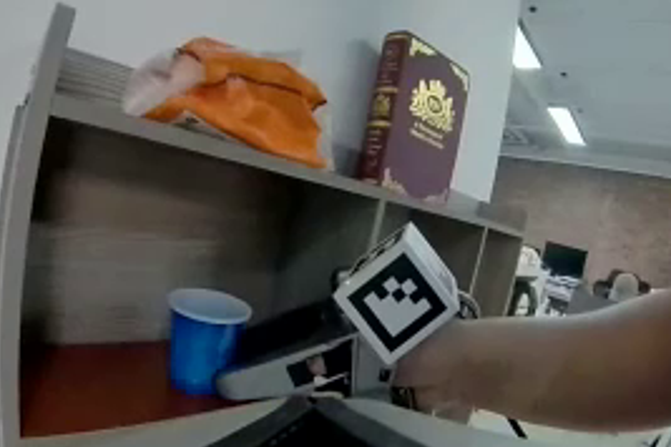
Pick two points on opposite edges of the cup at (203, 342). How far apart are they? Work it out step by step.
Real span ≈ 5.8 cm
Endpoints: (169, 342), (237, 342)
Apparent span = 237 − 169 = 68 px
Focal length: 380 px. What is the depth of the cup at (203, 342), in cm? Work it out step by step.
Depth = focal length × real span / apparent span = 380 × 5.8 / 68 = 32.4 cm
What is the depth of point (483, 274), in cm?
80.4
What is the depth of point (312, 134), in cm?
33.9
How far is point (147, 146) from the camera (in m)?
0.348
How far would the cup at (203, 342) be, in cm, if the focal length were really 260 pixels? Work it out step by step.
Depth = focal length × real span / apparent span = 260 × 5.8 / 68 = 22.2 cm
